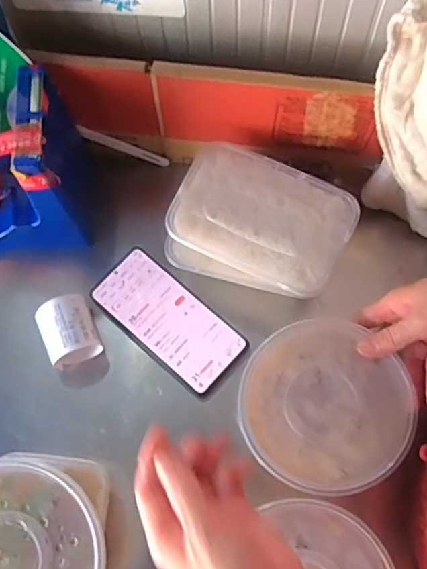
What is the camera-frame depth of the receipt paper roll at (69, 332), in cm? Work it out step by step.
Edge pixels: (56, 296), (80, 364)
Physical span across the view ≈ 6.9 cm
Apparent span = √((80 - 56)² + (364 - 296)²) = 72 px
Focal length ≈ 520 px
Depth = focal length × physical span / apparent span = 520 × 6.9 / 72 = 49.8 cm
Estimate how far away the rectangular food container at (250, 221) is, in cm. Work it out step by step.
Edge pixels: (176, 192), (340, 258)
Physical span across the view ≈ 16.5 cm
Apparent span = √((340 - 176)² + (258 - 192)²) = 177 px
Depth = focal length × physical span / apparent span = 520 × 16.5 / 177 = 48.5 cm
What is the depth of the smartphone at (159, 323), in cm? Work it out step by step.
Edge pixels: (108, 272), (225, 373)
Physical span across the view ≈ 15.3 cm
Apparent span = √((225 - 108)² + (373 - 272)²) = 155 px
Depth = focal length × physical span / apparent span = 520 × 15.3 / 155 = 51.3 cm
